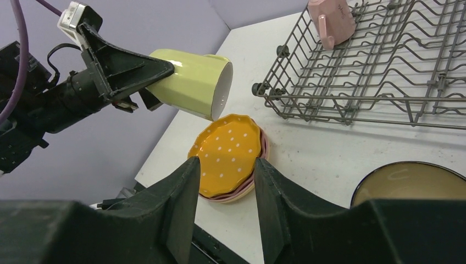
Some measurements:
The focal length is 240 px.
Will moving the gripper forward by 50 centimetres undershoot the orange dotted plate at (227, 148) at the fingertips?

no

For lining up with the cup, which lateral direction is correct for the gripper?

left

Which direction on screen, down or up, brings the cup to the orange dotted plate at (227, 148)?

down

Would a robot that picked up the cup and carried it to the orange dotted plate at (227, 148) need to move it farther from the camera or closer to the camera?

farther

